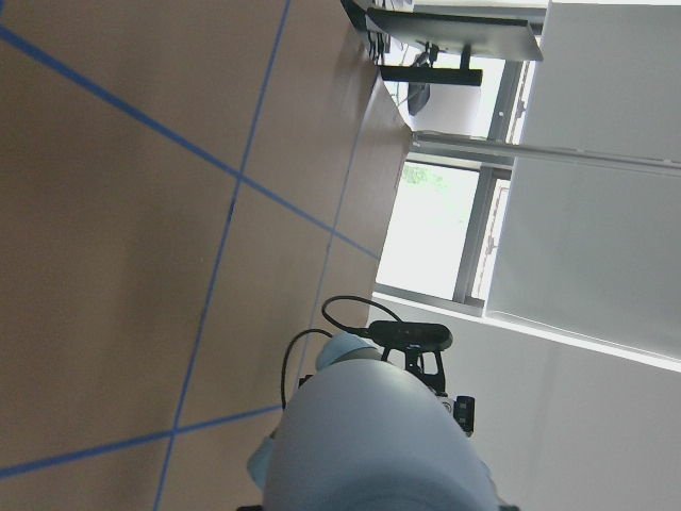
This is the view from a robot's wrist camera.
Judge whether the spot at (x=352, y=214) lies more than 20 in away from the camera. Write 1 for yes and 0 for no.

1

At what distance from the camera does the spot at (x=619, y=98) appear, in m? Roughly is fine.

Around 2.16 m.

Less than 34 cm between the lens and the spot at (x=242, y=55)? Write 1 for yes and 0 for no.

0

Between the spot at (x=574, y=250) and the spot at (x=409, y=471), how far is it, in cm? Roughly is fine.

Roughly 219 cm in a straight line.

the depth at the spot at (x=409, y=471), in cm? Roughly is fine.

That's 18 cm.

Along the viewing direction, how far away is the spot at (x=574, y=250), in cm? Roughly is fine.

Its depth is about 214 cm.

